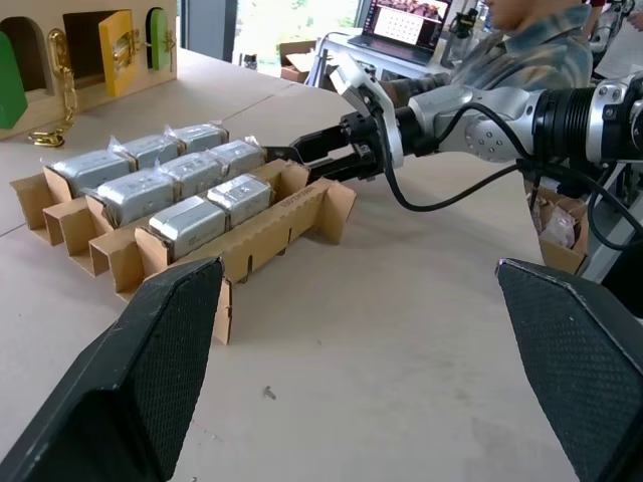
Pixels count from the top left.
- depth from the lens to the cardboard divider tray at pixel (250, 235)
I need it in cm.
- About 25 cm.
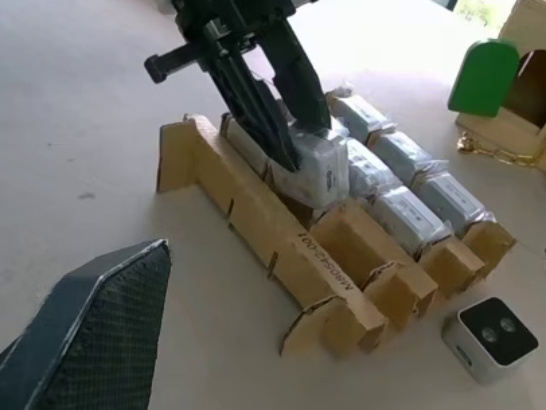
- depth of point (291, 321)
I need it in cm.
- About 30 cm.
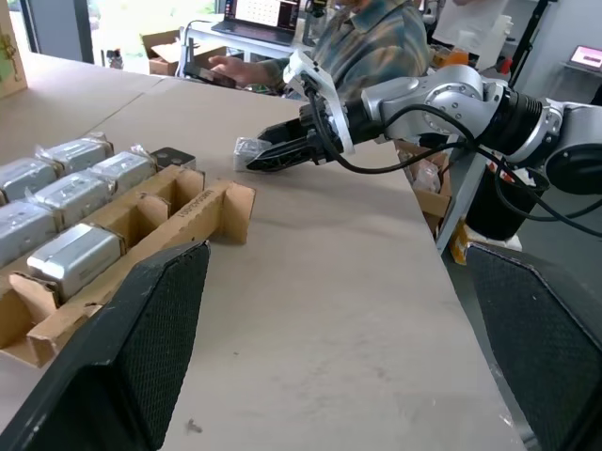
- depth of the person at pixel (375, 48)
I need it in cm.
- About 83 cm.
